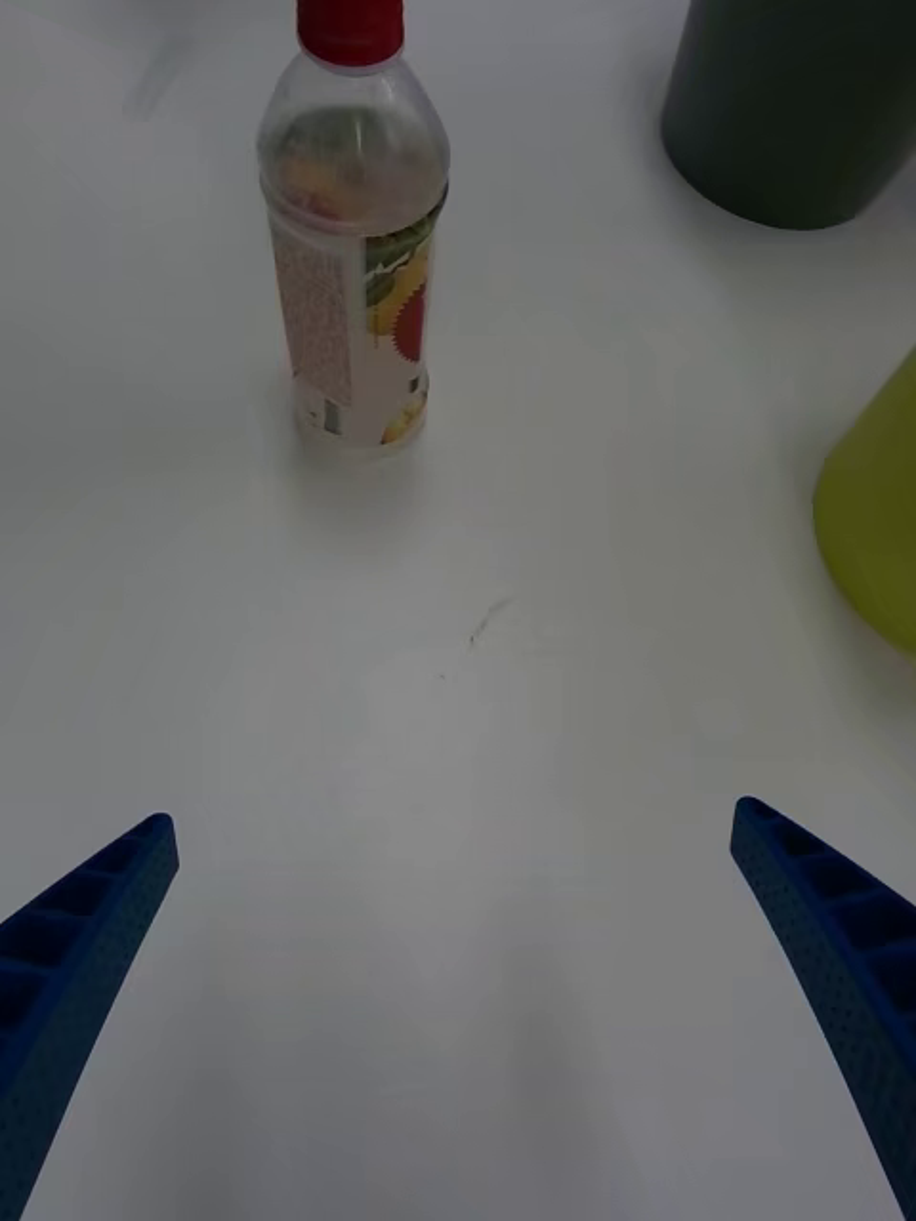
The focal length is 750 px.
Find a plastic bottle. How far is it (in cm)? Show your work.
Location: (355, 247)
Edges: (270, 225), (436, 225)
Apparent size = 436 − 270 = 166 px
Actual size ≈ 5.9 cm
Distance = focal length × actual size ÷ apparent size = 750 × 5.9 ÷ 166 = 26.7 cm
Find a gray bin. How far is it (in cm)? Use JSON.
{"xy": [792, 105], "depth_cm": 41.0}
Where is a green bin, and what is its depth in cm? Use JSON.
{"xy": [876, 508], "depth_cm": 35.0}
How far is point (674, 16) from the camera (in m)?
0.540
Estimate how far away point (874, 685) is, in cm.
37.2
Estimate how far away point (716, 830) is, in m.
0.338
